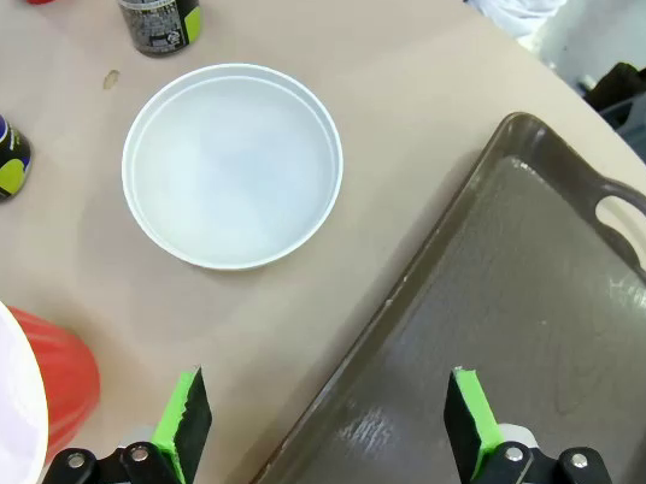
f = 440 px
1. How far away from the viewer does the point at (538,397) sit? No need to be exact.
10 in
2. How far away from the viewer does the point at (29,46) sit? No need to be exact.
10 in
3. the depth at the point at (567,302)? No need to be exact.
11 in
4. Check: the point at (300,373) nearer than 17 in to camera?
yes
5. Depth to the point at (286,112), please. No need to be exact.
10 in
